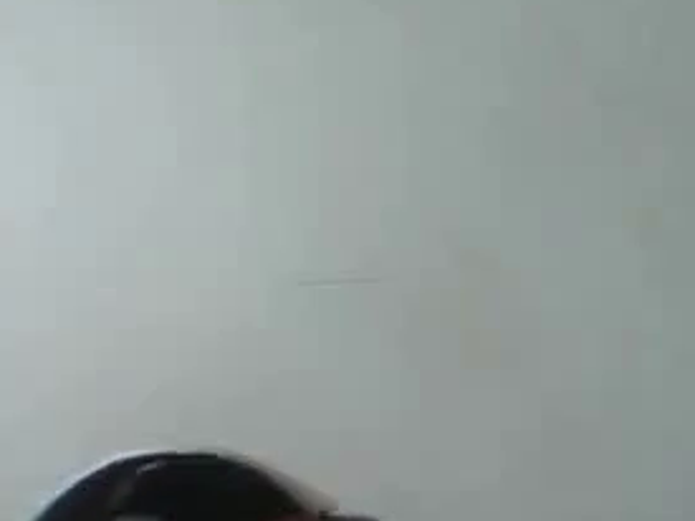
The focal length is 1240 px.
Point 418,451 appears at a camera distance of 29.3 centimetres.
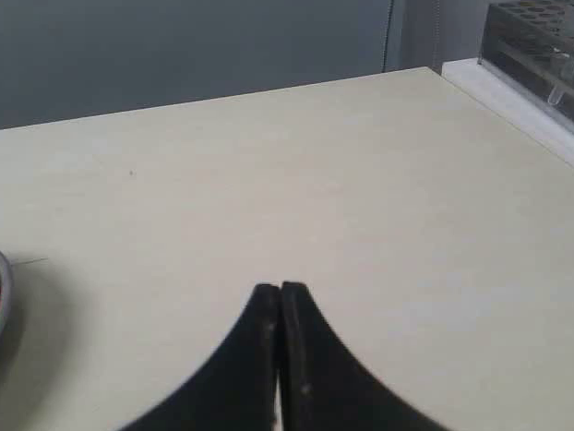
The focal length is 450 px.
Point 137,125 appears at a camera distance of 59.5 centimetres.
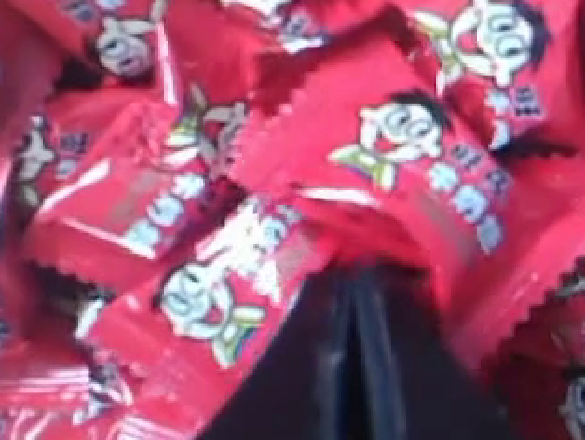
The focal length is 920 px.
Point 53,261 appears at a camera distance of 14.1 centimetres.
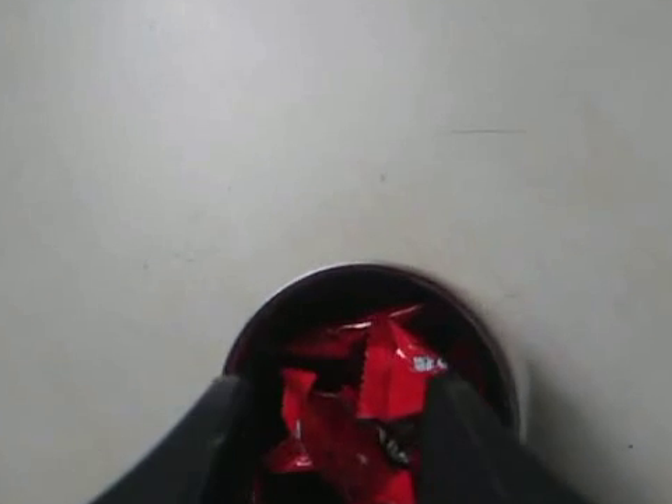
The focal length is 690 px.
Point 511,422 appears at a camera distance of 14.2 centimetres.
